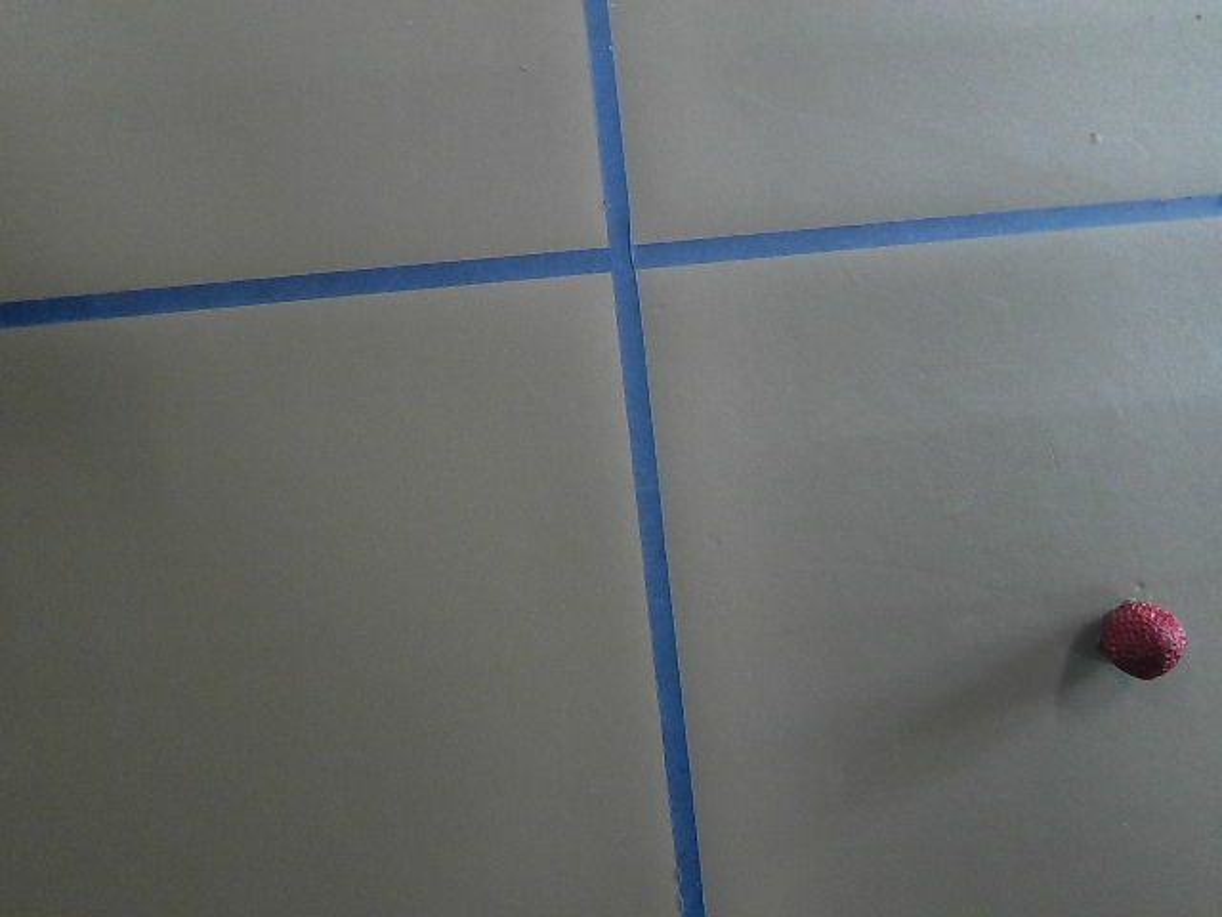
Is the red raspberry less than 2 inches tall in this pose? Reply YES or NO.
YES
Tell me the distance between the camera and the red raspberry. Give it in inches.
13.8 inches
